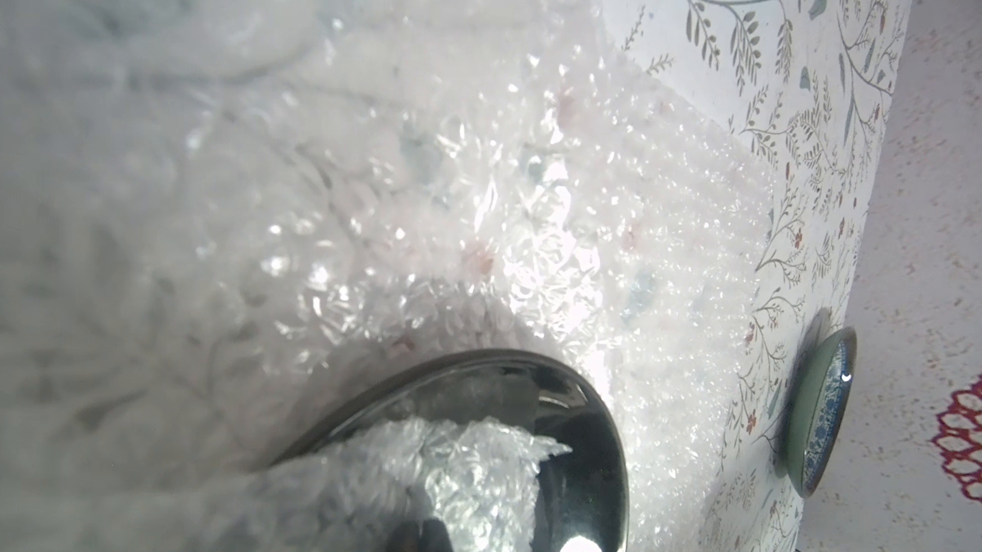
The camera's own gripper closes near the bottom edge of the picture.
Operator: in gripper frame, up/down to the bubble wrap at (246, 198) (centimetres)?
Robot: up by 7.7
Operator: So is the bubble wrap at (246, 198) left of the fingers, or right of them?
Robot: left
